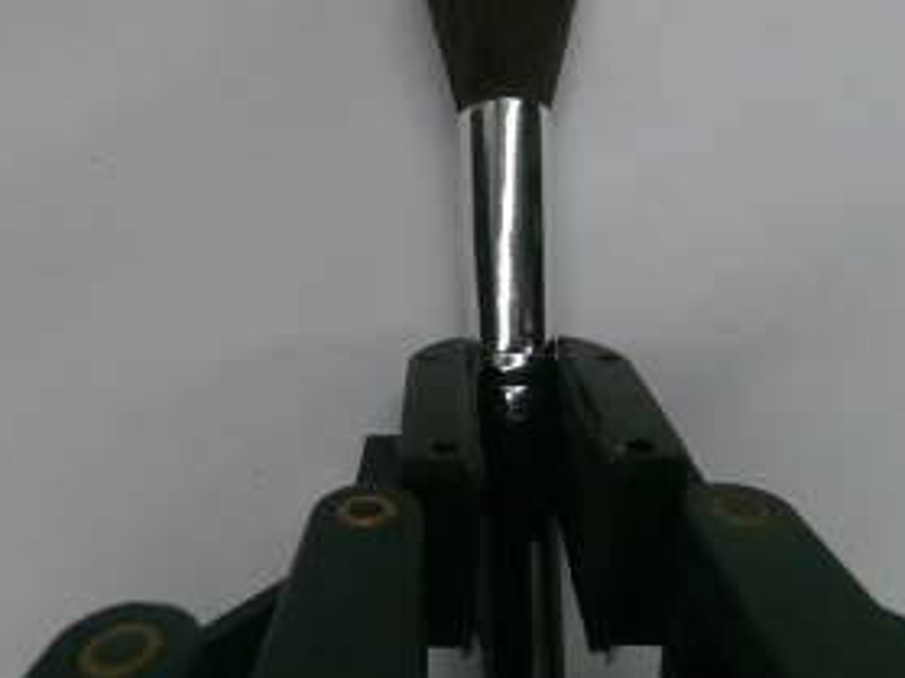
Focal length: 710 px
**Depth to the makeup brush near (501, 11), please. A rough figure will do.**
9cm

**Let me know the depth of the silver ferrule. A rough figure will do.**
9cm

**How long does the silver ferrule measure from end to end? A rough figure will do.**
3cm

